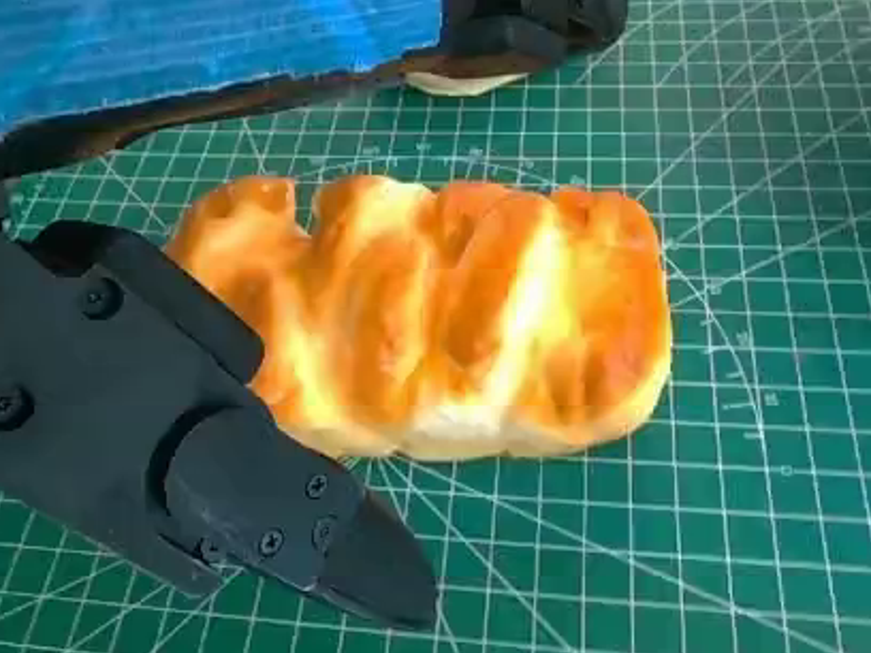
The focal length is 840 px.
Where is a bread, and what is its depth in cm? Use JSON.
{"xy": [430, 314], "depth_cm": 16.3}
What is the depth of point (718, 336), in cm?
19.8
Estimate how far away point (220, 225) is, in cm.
18.3
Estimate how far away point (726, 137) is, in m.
0.234
